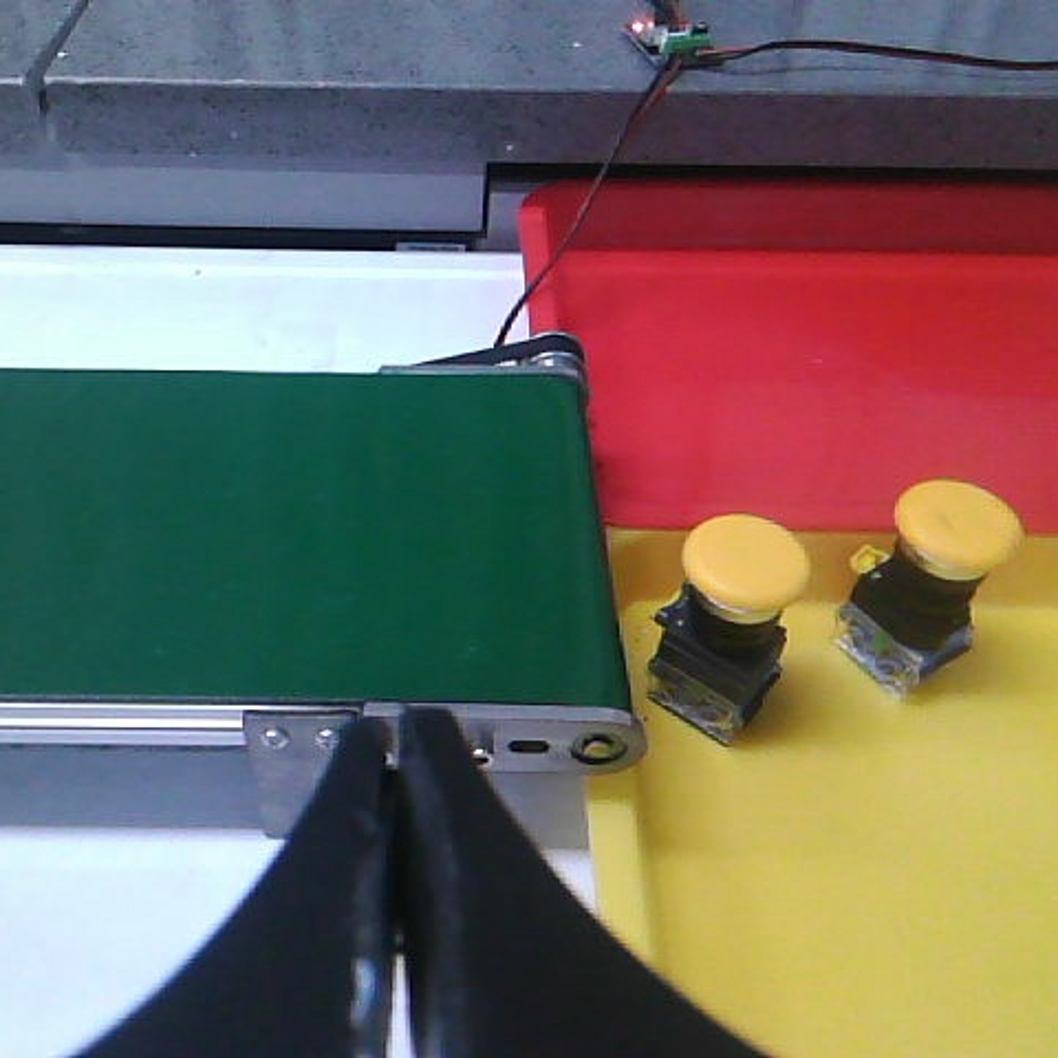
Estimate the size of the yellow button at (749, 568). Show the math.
True size ≈ 3.6 cm
Edges: (709, 521), (782, 606)
Apparent size = √((782 - 709)² + (606 - 521)²) = 112 px
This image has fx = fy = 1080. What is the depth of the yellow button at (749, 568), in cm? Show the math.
Distance from the camera = focal length · true size / apparent size = 1080 · 3.6 / 112 = 34.7 cm
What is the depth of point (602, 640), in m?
0.326
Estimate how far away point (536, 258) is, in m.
0.548
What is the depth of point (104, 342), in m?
0.548
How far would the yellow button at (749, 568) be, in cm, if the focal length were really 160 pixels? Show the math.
Distance from the camera = focal length · true size / apparent size = 160 · 3.6 / 112 = 5.1 cm
